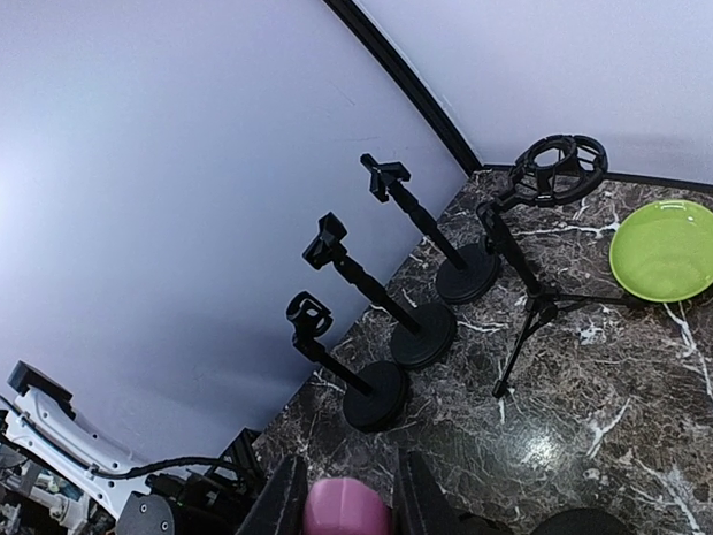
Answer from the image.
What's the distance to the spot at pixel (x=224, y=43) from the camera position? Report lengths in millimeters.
approximately 557 millimeters
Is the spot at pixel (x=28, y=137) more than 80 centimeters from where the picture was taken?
no
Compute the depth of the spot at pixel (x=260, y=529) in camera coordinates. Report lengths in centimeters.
approximately 6.0 centimeters
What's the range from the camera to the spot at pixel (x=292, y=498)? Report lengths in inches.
approximately 2.8 inches
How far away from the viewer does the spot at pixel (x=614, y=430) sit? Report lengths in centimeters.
approximately 30.3 centimeters
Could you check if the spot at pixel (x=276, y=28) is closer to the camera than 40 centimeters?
no
